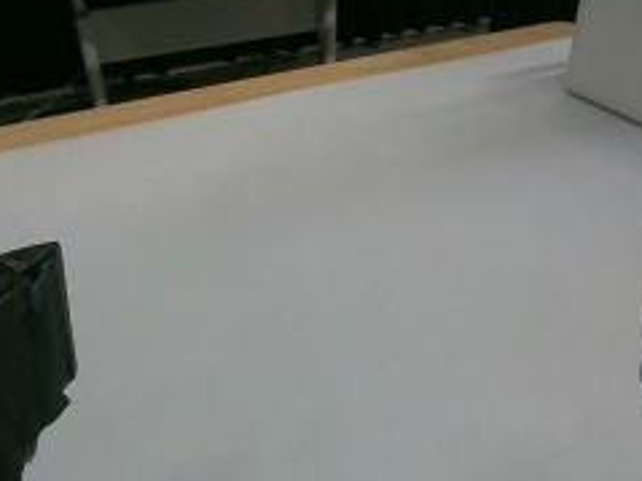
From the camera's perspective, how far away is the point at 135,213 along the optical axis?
333 millimetres

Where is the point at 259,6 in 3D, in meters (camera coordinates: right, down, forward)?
(-0.192, -0.721, 1.803)

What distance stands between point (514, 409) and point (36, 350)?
0.192m

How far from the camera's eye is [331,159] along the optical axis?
389mm

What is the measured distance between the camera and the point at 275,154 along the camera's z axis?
39.3 centimetres

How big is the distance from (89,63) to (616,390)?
5.524ft

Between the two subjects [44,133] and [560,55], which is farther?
[560,55]

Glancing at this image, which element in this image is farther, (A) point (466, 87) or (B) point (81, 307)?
(A) point (466, 87)

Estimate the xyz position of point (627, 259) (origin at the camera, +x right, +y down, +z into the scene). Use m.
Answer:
(0.157, 0.010, 0.302)

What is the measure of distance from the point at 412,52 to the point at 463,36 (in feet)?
7.343

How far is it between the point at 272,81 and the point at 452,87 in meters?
0.166

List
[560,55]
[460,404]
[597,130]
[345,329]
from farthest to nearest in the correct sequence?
[560,55] > [597,130] > [345,329] > [460,404]

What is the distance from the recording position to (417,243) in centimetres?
31.2

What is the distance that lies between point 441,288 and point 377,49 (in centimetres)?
240.8

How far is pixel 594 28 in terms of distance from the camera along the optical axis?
1.429 ft

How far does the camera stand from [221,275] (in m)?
0.288

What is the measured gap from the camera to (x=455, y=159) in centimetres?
38.9

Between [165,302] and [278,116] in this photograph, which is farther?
[278,116]

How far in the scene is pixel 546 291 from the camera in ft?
0.921

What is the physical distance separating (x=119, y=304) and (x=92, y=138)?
0.190m

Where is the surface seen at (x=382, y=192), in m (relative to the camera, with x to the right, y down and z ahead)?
(0.037, -0.029, 0.355)

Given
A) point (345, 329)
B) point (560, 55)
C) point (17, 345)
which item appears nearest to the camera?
point (17, 345)

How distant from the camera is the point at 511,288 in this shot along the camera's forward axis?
28.3cm
